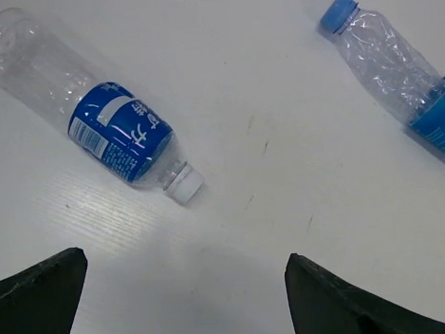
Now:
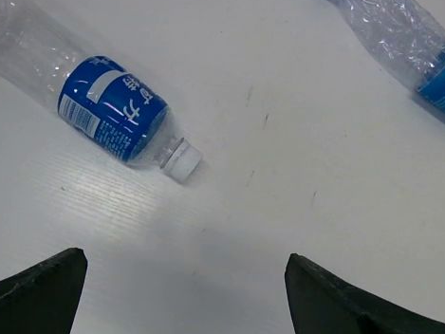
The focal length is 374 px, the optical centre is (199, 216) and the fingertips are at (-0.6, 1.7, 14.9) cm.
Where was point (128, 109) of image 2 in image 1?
[135, 132]
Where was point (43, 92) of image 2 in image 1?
[54, 114]
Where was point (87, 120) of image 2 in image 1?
[96, 141]
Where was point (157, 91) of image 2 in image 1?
[162, 117]
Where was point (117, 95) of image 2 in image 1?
[125, 119]
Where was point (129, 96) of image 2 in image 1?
[137, 120]
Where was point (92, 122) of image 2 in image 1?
[100, 144]
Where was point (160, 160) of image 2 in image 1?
[164, 182]
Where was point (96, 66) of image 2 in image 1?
[107, 92]
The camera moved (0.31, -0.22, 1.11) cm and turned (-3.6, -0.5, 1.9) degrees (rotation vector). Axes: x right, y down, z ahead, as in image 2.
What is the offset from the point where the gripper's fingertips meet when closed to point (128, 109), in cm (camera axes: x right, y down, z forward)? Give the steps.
Match in image 1: (135, 132)
Lens distortion: small
With the camera's turn undone = (135, 132) rotated by (3.6, 0.5, -1.9) degrees = (134, 109)
Parallax in x = 134 - 128 = 6 px, too small to triangulate
Estimated depth ≈ 27.3 cm
Right of the camera = (x - centre x) · depth / focal length = (128 - 199) · 27.3 / 374 = -5.2 cm
Down from the camera = (y - centre y) · depth / focal length = (109 - 216) · 27.3 / 374 = -7.8 cm
Offset = (right, down, depth) - fingertips = (-5.2, -7.8, 27.3) - (-0.6, 1.7, 14.9) = (-4.6, -9.5, 12.4) cm
Between the fingers? no
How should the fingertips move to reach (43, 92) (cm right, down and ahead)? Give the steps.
Match in image 1: (54, 114)
Lens distortion: small
With the camera's turn undone = (54, 114) rotated by (3.6, 0.5, -1.9) degrees = (51, 94)
Parallax in x = 51 - 43 = 8 px, too small to triangulate
Estimated depth ≈ 32.6 cm
Right of the camera ≈ -13.7 cm
Down from the camera ≈ -11.0 cm
Offset = (right, down, depth) - fingertips = (-13.7, -11.0, 32.6) - (-0.6, 1.7, 14.9) = (-13.1, -12.7, 17.7) cm
Between the fingers? no
